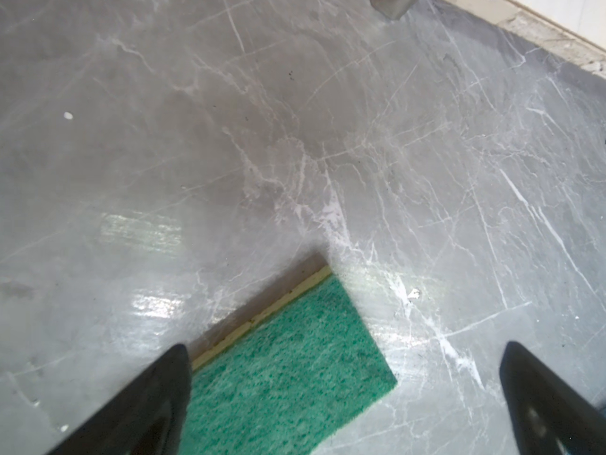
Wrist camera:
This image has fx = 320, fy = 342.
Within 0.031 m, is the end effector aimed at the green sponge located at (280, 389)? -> No.
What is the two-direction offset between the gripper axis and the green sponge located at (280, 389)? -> Move 3.2 cm to the left and 6.4 cm down.
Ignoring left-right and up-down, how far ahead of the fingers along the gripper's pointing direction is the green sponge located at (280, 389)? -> Still 3.1 cm.
